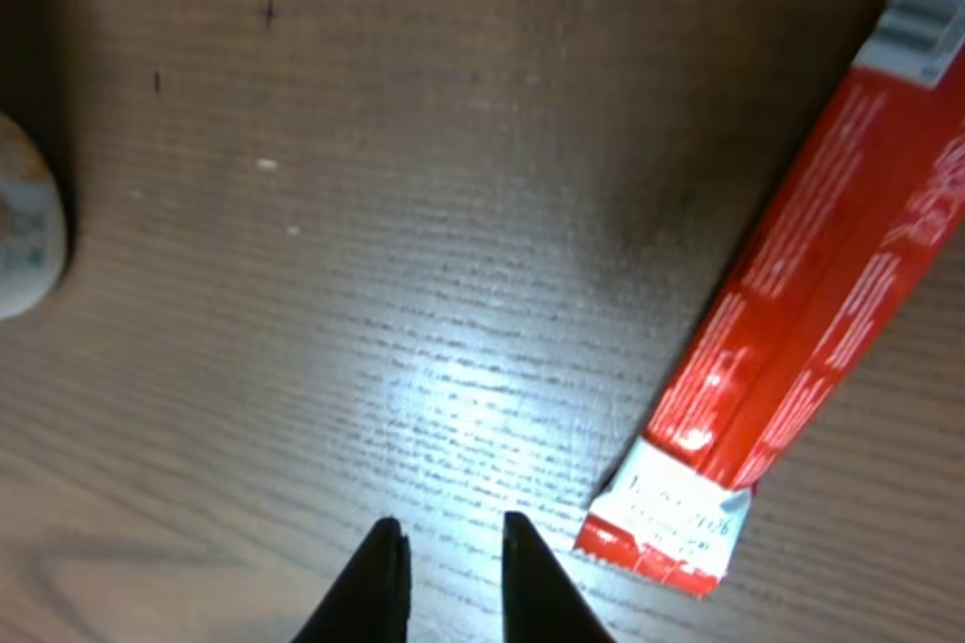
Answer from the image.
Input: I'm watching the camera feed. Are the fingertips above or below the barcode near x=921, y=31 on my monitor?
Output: In the frame, the fingertips are below the barcode near x=921, y=31.
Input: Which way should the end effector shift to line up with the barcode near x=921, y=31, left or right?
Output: I'd say right.
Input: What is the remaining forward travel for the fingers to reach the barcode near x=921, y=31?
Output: The barcode near x=921, y=31: 46 millimetres.
